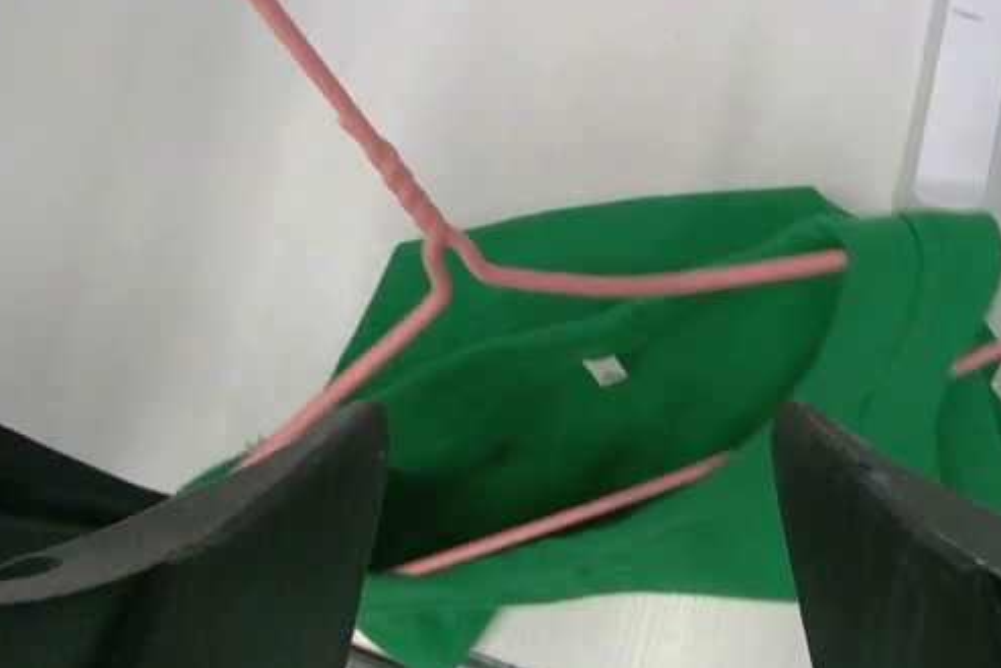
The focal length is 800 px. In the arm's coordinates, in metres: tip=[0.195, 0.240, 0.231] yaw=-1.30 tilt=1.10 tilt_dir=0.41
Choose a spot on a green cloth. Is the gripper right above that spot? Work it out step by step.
Green cloth: at (506, 435)
Spot straight below the gripper: (711, 452)
Offset right in the image ~ -0.086 m
Offset up in the image ~ 0.007 m
Image right, in the arm's axes = (cos(yaw), sin(yaw)) = (cos(-1.30), sin(-1.30)) = (0.267, -0.964)
Image up, in the arm's axes = (-sin(yaw), cos(yaw)) = (0.964, 0.267)
Move = offset right * image right + offset up * image up = -0.086 * (0.267, -0.964) + 0.007 * (0.964, 0.267) = (-0.016, 0.085) m
New position = tip + move = (0.195, 0.240) + (-0.016, 0.085) = (0.179, 0.325) m
Length of the move = sqrt((-0.016)**2 + 0.085**2) = 0.086 m
Lined up (within 0.02 m)? 0.086 >= 0.02, so no
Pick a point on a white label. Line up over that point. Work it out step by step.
White label: at (606, 370)
Spot straight below the gripper: (711, 452)
Offset right in the image ~ -0.043 m
Offset up in the image ~ 0.034 m
Image right, in the arm's axes = (cos(yaw), sin(yaw)) = (cos(-1.30), sin(-1.30)) = (0.267, -0.964)
Image up, in the arm's axes = (-sin(yaw), cos(yaw)) = (0.964, 0.267)
Move = offset right * image right + offset up * image up = -0.043 * (0.267, -0.964) + 0.034 * (0.964, 0.267) = (0.021, 0.051) m
New position = tip + move = (0.195, 0.240) + (0.021, 0.051) = (0.216, 0.291) m
Length of the move = sqrt(0.021**2 + 0.051**2) = 0.055 m
Lined up before the move (within 0.02 m)? 0.055 >= 0.02, so no
